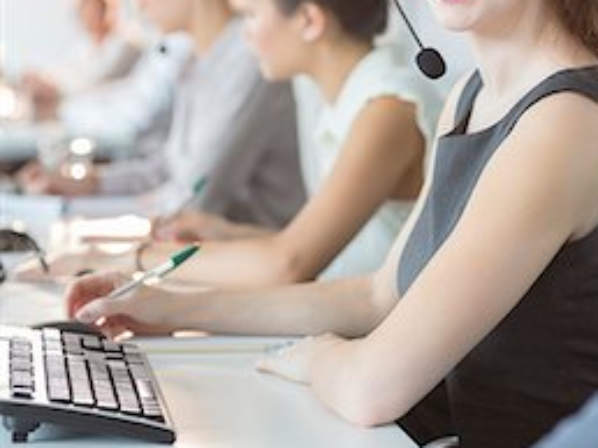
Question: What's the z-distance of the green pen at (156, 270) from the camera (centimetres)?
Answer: ~242.0 centimetres.

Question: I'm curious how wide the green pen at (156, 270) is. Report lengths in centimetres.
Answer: ~1.0 centimetres.

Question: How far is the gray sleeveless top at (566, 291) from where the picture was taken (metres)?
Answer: ~2.118 metres.

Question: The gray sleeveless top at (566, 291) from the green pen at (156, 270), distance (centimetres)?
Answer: ~45.0 centimetres.

